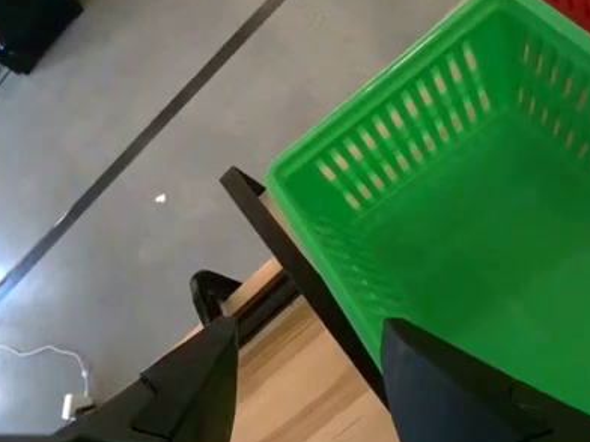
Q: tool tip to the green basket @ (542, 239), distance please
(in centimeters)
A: 13.2 cm.
